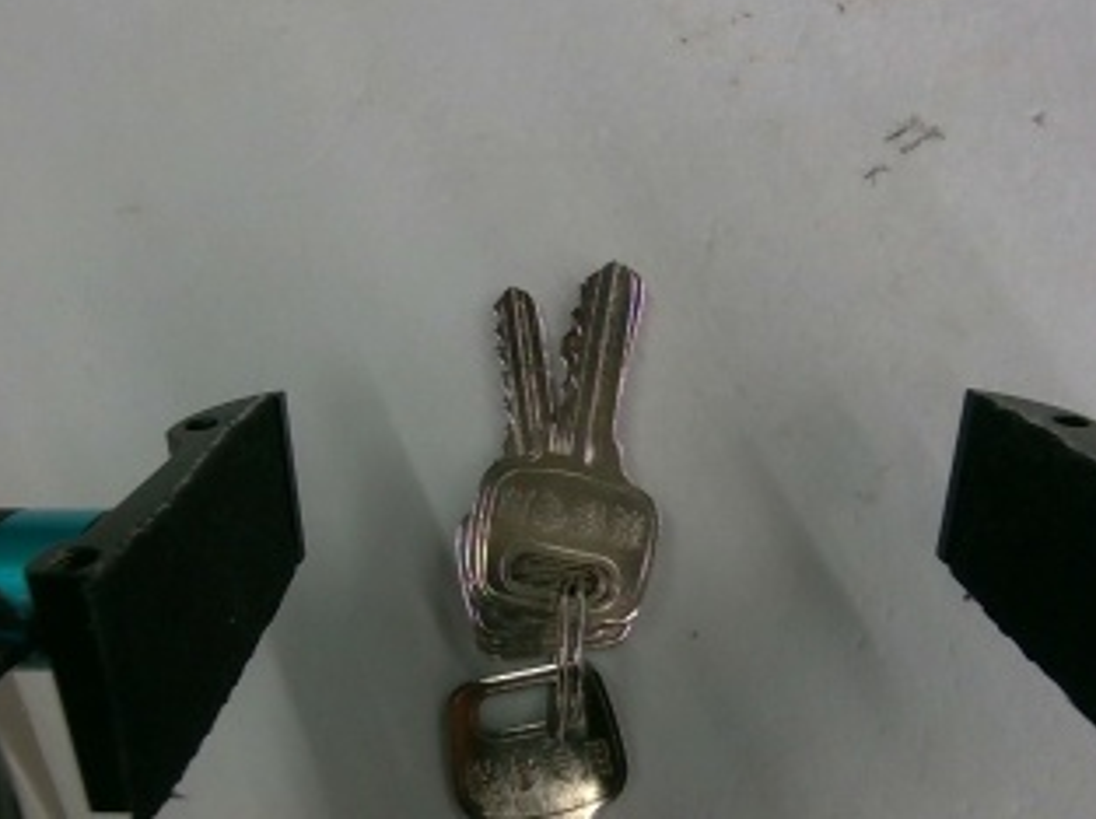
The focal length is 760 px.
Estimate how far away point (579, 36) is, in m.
0.133
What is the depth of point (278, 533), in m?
0.094
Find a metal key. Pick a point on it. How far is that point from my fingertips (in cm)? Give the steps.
Where the fingertips would meet: pixel (599, 442), depth ≈ 11.2 cm
Metal key: pixel (526, 775), depth ≈ 10.3 cm
Forward = object depth − fingertip depth = 10.3 − 11.2 = -0.9 cm
Right of the fingertips ≈ -1.0 cm
Down from the fingertips ≈ 4.5 cm
Straight-line distance = √(forward² + right² + down²) = √((-0.9)² + (-1.0)² + 4.5²) = 4.7 cm
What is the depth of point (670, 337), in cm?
12.0
